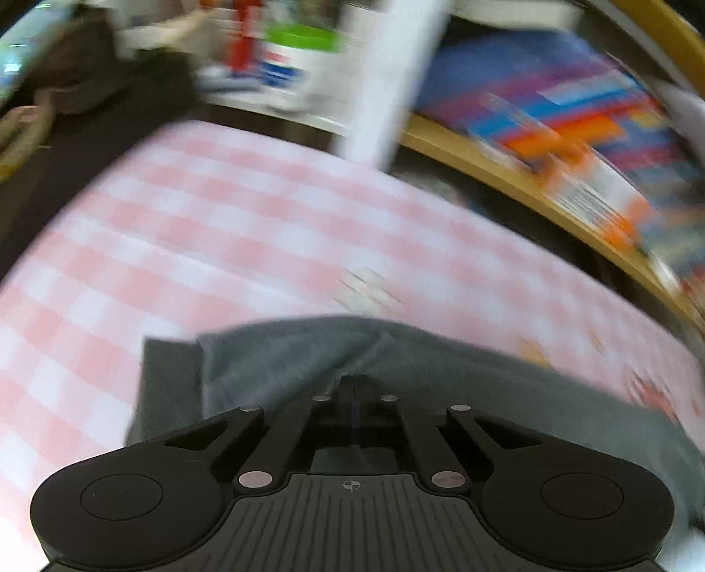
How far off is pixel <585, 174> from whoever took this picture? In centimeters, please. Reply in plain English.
Roughly 26.7 cm.
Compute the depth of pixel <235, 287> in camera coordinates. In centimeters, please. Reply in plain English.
Somewhere near 18.4 cm.
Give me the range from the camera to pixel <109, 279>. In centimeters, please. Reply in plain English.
16.1 cm, roughly.
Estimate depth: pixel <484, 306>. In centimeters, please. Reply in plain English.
About 23.3 cm.
